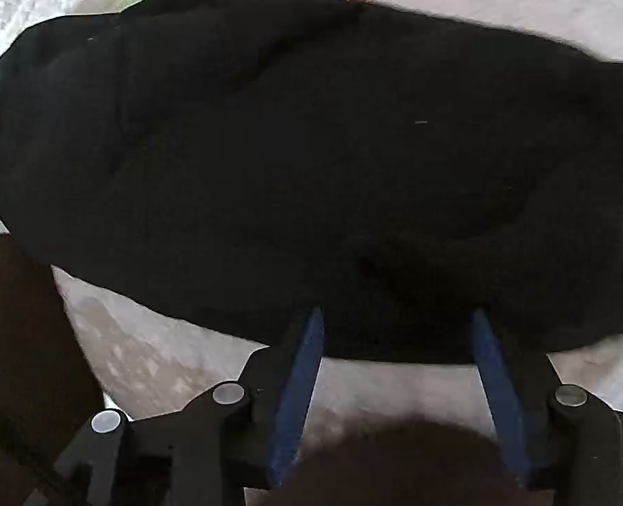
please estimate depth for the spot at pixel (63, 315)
It's about 282 mm away.
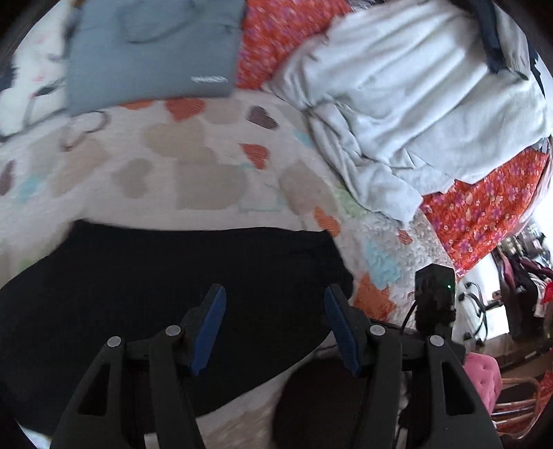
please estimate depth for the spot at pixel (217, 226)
It's about 257 mm away.
